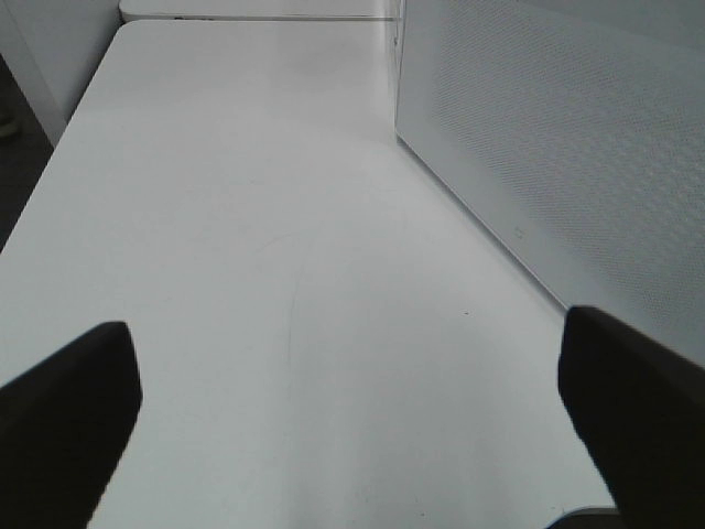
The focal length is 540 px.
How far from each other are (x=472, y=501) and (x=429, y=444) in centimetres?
4.2

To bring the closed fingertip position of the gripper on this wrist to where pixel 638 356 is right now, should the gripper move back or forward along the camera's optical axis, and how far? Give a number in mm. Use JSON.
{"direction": "back", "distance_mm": 25}

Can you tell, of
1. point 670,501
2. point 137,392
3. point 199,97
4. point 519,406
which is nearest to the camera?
point 670,501

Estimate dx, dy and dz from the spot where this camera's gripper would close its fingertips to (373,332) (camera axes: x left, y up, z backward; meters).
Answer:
(-0.018, -0.038, -0.294)

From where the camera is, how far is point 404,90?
1.664ft

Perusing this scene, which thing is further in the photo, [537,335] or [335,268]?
[335,268]

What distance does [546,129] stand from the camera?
364 mm

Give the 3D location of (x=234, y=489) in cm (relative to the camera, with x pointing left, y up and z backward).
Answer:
(7.3, -15.6, -34.2)

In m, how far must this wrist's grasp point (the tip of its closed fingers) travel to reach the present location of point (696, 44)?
0.246

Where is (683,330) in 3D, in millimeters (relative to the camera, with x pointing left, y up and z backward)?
(-198, -53, -326)

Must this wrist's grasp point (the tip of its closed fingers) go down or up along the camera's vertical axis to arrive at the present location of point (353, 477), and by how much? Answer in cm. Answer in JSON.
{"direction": "down", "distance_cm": 11.9}

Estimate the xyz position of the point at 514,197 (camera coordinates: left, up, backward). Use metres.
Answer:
(-0.127, 0.033, -0.422)

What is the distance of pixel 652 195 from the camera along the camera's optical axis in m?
0.310

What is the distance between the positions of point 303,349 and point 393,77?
1.185 feet

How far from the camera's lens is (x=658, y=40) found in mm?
274

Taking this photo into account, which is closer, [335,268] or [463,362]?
[463,362]

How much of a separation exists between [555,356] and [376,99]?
33.8 centimetres

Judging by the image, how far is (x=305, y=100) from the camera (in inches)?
23.78

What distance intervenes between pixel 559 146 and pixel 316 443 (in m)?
0.253

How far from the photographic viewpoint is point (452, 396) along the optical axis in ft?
1.253

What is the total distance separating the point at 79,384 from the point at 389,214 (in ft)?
1.340

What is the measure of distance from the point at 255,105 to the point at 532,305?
14.21 inches

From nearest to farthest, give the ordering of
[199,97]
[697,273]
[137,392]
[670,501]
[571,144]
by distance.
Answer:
[670,501] → [137,392] → [697,273] → [571,144] → [199,97]

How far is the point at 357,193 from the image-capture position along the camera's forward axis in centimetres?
51.1

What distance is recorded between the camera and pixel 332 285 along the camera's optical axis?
0.442 m

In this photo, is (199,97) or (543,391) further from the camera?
(199,97)

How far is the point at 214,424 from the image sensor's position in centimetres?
36.9
